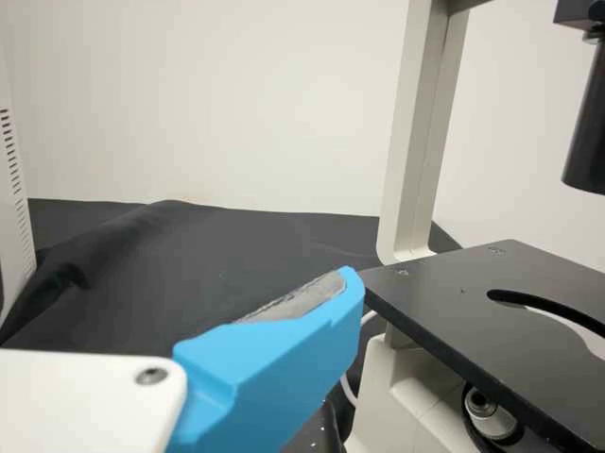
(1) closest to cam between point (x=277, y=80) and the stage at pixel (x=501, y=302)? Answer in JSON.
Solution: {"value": "stage at pixel (x=501, y=302)"}
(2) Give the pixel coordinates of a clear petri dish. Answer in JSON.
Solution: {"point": null}
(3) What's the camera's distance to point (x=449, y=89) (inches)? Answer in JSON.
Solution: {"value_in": 14.2}
